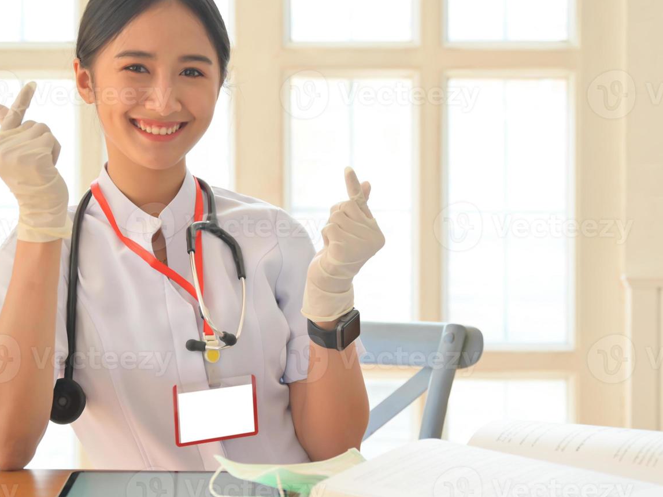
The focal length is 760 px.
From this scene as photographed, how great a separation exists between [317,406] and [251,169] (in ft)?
5.19

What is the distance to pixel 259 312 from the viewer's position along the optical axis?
127 cm

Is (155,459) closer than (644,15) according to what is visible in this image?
Yes

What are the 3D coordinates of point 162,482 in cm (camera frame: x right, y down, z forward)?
(-20, 27, 90)

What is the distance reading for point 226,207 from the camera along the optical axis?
140 centimetres

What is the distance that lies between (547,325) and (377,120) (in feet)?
3.20

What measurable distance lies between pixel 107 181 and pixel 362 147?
1.58m

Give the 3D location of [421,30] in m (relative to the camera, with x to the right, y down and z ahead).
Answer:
(0.32, -0.77, 2.66)

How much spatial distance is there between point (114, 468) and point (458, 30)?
206cm

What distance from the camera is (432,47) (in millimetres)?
2663

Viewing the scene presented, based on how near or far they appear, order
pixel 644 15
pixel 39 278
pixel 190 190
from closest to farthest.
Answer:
pixel 39 278 → pixel 190 190 → pixel 644 15

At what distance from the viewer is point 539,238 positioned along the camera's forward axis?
2.75 metres

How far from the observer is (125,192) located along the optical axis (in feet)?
4.28

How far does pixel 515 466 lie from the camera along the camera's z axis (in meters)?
0.80

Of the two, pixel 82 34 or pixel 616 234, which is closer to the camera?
pixel 82 34

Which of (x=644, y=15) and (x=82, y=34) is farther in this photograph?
(x=644, y=15)

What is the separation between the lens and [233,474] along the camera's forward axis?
2.67 ft

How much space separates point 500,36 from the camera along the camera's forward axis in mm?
2750

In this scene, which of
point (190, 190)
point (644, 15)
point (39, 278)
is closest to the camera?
point (39, 278)

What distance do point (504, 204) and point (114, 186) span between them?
179cm

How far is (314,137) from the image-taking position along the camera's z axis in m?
2.77

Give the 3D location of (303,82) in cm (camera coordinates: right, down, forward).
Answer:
(-10, -59, 271)

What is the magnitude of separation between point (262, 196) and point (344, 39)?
66 cm
